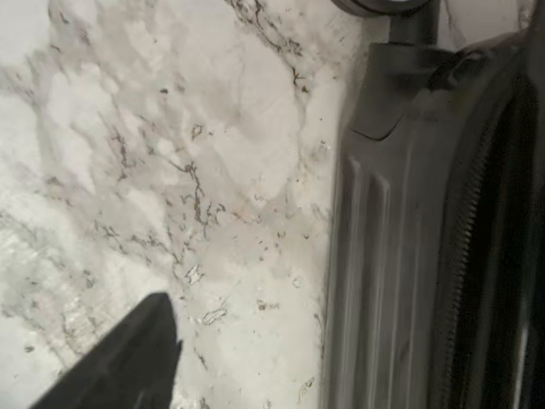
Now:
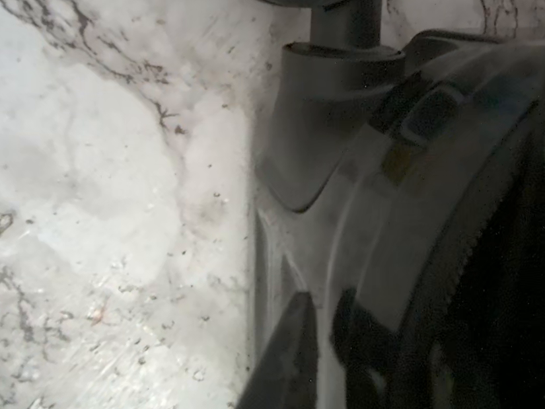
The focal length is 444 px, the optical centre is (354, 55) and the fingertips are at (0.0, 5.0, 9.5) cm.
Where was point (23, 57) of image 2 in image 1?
[223, 25]
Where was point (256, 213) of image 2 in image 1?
[347, 159]
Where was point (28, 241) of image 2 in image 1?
[208, 147]
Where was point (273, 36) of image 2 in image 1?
[368, 34]
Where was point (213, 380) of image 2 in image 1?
[305, 290]
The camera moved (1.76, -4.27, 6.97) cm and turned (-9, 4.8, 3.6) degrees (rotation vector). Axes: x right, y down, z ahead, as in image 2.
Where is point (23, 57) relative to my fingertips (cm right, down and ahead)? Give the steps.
Same point in image 1: (223, 25)
Lens distortion: small
Corrected for the turn = (223, 25) rotated by (9, -4.8, -3.6) degrees = (174, -38)
Parallax in x = 174 − 23 = 151 px
Pixels from centre = 174 − 354 = -180 px
Depth = (focal length × move right − pixels from centre × move ahead) ÷ parallax = (444 × 1.76 − (-180) × 6.97) ÷ 151 = (781.44 − (-1254.6)) ÷ 151 = 2036.04 ÷ 151 = 13.5 cm
Right of the camera = (x − centre x) × depth ÷ focal length = (23 − 354) × 13.5 ÷ 444 = -10.1 cm
Down from the camera = (y − centre y) × depth ÷ focal length = (57 − 55) × 13.5 ÷ 444 = 0.1 cm
Offset = (right, down, depth) − fingertips = (-10.1, 0.1, 13.5) − (0.0, 5.0, 9.5) = (-10.1, -4.9, 4.0) cm
Between the fingers? no
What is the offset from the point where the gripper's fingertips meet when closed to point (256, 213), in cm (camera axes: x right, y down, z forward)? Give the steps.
Same point in image 1: (347, 159)
Lens distortion: small
Corrected for the turn = (347, 159) rotated by (9, -4.8, -3.6) degrees = (314, 89)
Parallax in y = 89 − 213 = -124 px
Pixels from centre = 89 − 55 = 34 px
Depth = (focal length × move down − pixels from centre × move ahead) ÷ parallax = (444 × (-4.27) − 34 × 6.97) ÷ (-124) = (-1895.88 − 236.98) ÷ (-124) = -2132.86 ÷ (-124) = 17.2 cm
Right of the camera ≈ -3.8 cm
Down from the camera ≈ 5.7 cm
Offset = (right, down, depth) − fingertips = (-3.8, 5.7, 17.2) − (0.0, 5.0, 9.5) = (-3.8, 0.7, 7.7) cm
Between the fingers? no
